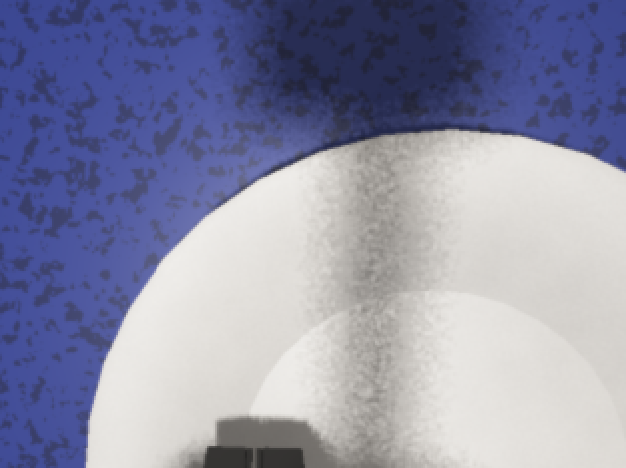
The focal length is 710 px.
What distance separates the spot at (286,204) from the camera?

Roughly 16.3 centimetres from the viewpoint.

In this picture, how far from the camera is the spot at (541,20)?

Close to 17.3 centimetres.

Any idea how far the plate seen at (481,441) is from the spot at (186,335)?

I'd say 7.7 centimetres.

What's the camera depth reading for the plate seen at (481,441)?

About 17.4 centimetres from the camera.

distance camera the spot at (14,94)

Approximately 17.9 centimetres.

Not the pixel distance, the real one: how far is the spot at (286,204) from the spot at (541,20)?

Best guess: 7.3 centimetres.

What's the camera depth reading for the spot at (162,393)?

Approximately 16.8 centimetres.

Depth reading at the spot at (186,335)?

Maybe 16.7 centimetres.

